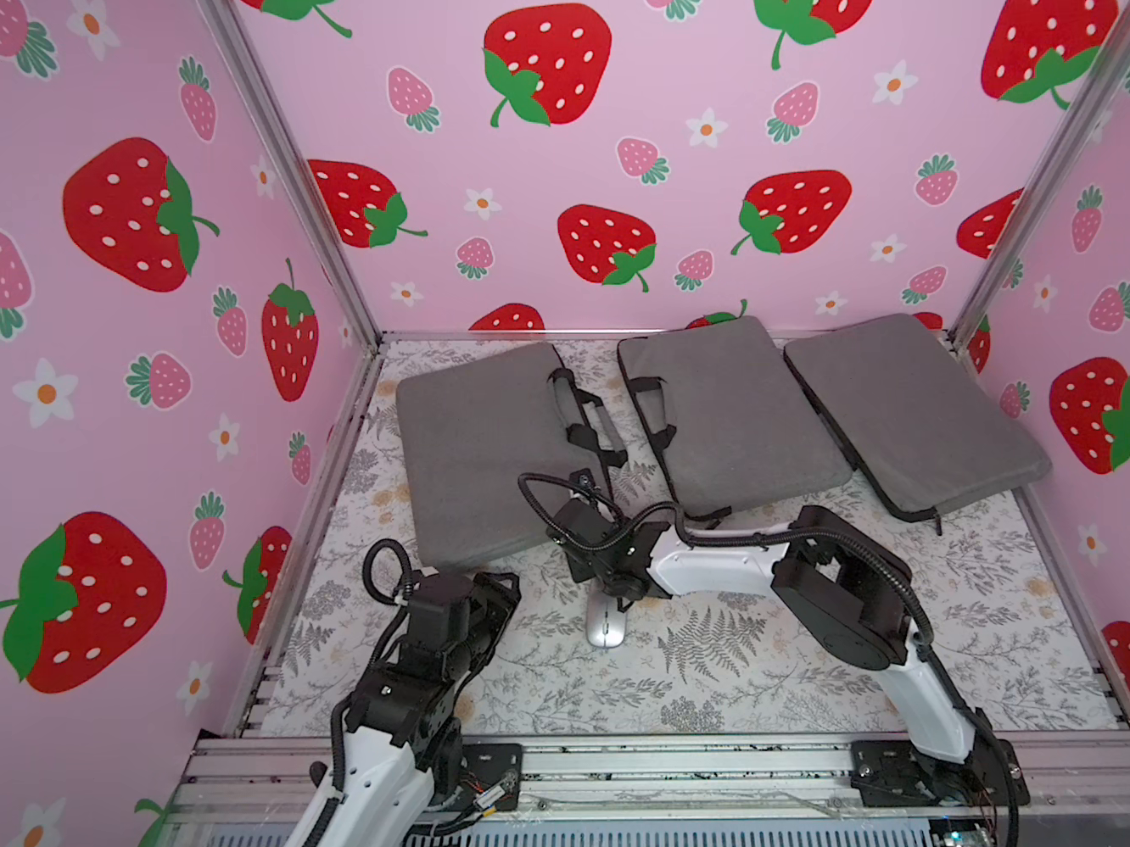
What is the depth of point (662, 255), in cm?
114.4
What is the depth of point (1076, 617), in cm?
92.6
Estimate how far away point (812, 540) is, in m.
0.580
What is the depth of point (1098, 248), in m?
0.918
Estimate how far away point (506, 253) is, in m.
1.136
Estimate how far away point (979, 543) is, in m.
0.953
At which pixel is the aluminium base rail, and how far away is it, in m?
(1066, 790), 0.739 m
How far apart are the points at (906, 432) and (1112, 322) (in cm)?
32.9
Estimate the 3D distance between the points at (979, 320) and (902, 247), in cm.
25.0
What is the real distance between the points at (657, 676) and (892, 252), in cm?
83.4
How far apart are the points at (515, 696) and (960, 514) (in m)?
0.728
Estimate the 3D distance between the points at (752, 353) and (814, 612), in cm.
72.0
